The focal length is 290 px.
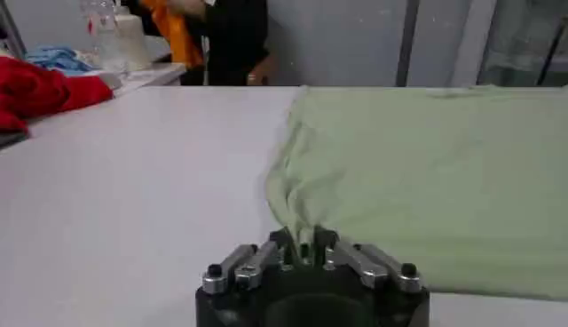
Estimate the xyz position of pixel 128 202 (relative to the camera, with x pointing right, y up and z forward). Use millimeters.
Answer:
(-148, -33, 276)

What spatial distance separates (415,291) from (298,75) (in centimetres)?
184.6

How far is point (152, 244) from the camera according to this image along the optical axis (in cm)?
22.6

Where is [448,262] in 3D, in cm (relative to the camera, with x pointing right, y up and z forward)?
(11.1, -6.5, 19.7)

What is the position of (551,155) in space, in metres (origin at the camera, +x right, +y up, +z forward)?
(0.298, 0.013, 0.325)

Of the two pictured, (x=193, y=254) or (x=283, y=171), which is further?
(x=283, y=171)

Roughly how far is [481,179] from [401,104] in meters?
0.229

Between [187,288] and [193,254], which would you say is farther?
[193,254]

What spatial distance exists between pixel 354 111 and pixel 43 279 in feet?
1.357

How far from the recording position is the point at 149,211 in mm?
263

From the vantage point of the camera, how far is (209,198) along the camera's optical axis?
27.7 cm

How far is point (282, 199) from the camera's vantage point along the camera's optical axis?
0.860 feet

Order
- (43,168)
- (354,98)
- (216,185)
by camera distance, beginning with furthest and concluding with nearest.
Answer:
(354,98) → (43,168) → (216,185)

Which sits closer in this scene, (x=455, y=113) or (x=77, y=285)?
(x=77, y=285)

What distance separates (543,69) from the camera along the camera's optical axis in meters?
0.995

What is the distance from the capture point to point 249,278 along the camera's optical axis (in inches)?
4.74

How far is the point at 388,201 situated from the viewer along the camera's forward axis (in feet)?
0.861

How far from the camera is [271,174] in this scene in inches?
11.97

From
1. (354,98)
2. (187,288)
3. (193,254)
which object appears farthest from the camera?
(354,98)

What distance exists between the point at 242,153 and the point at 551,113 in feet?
1.504

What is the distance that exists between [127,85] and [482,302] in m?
0.753

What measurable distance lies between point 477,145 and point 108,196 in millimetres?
412

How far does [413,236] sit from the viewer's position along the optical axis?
0.222 meters
